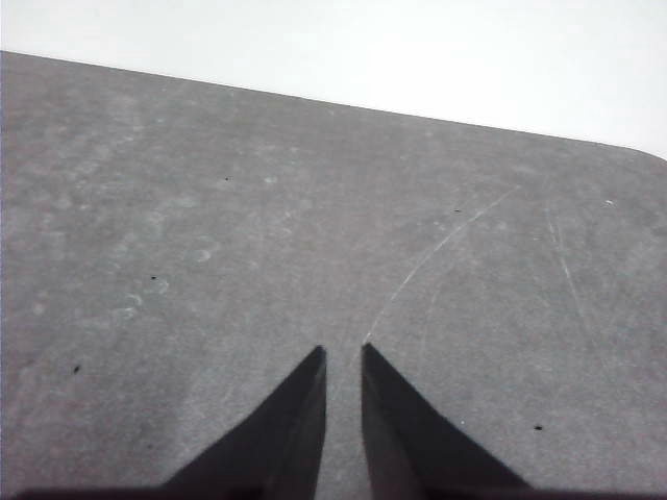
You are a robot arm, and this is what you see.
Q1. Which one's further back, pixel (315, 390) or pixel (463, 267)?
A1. pixel (463, 267)

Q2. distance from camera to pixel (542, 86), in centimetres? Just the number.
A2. 64.3

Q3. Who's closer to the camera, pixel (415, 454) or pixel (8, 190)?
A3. pixel (415, 454)

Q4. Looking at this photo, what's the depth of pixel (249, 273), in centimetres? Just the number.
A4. 33.2

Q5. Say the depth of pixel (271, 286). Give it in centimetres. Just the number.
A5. 32.4

